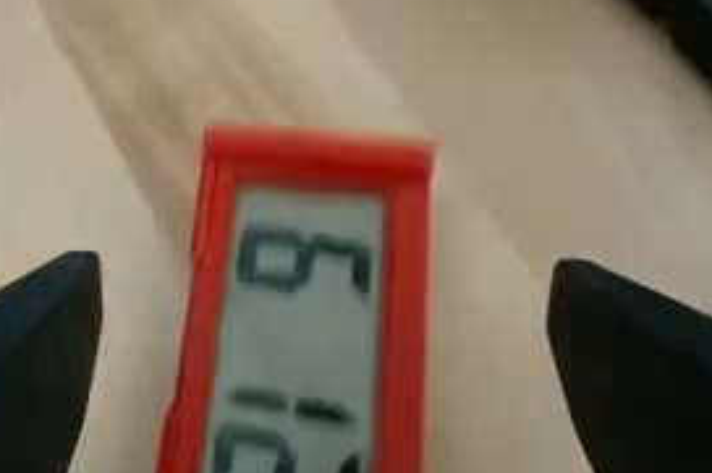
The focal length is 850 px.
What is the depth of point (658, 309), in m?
0.09
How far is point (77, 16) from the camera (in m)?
0.16
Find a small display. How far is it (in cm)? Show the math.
Pixel: (291, 424)
Opposite edges: (218, 348), (377, 364)
Apparent size = √((377 - 218)² + (364 - 348)²) = 160 px
Real size ≈ 2.3 cm
Distance = focal length · real size / apparent size = 850 · 2.3 / 160 = 12.2 cm
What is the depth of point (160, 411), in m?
0.13
